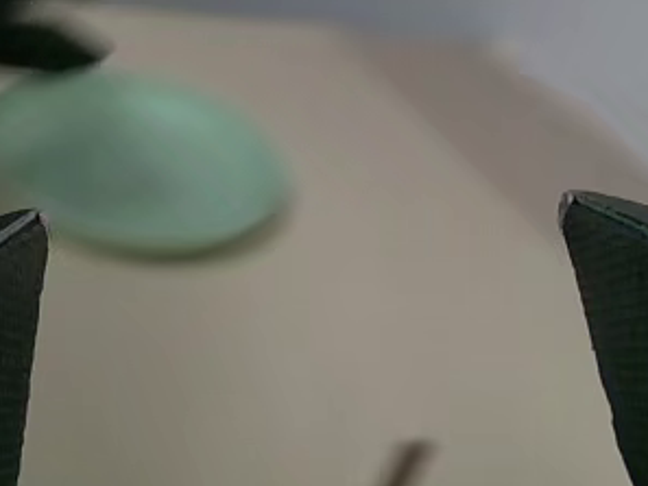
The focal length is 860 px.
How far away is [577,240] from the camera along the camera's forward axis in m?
0.102

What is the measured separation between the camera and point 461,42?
2.992ft

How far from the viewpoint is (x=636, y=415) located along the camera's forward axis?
0.296 ft

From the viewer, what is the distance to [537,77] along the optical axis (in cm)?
85.2

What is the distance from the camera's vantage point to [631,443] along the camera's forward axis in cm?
9.2
